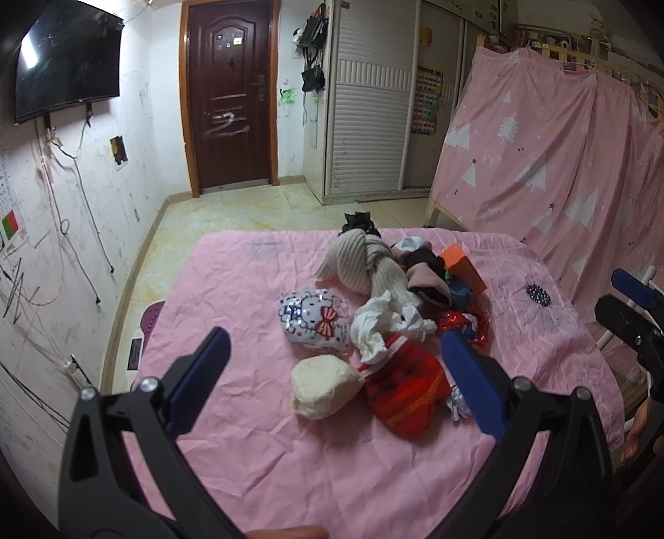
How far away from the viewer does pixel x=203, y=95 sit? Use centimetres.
about 171.7 cm

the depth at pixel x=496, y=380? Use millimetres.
about 67 mm

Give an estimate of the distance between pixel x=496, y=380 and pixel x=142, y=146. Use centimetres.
about 232.2 cm

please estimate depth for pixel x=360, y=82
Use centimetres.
about 158.7 cm

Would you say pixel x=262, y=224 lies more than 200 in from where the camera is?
no

